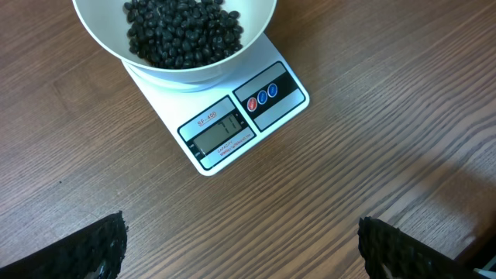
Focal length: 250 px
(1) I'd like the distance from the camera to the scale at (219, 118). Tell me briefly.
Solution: About 0.272 metres from the camera.
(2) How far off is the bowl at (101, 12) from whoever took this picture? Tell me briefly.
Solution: The camera is 0.218 metres from the bowl at (101, 12).
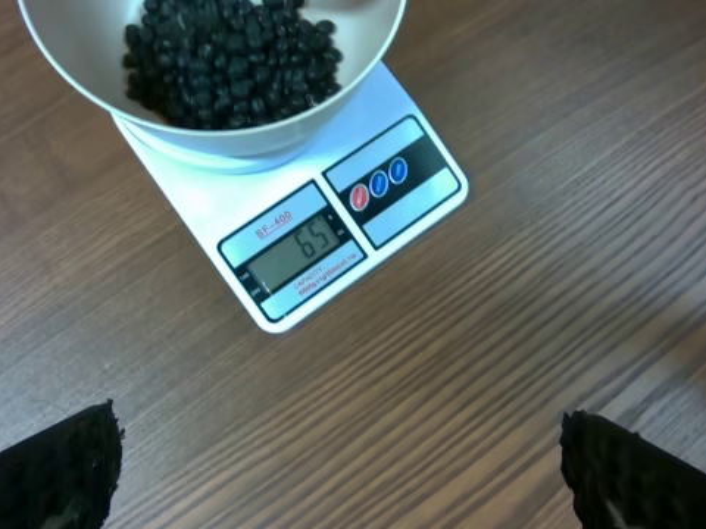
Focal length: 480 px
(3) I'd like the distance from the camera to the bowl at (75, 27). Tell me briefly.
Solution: About 0.221 metres from the camera.
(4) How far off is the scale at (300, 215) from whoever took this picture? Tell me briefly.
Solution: The camera is 0.273 metres from the scale at (300, 215).
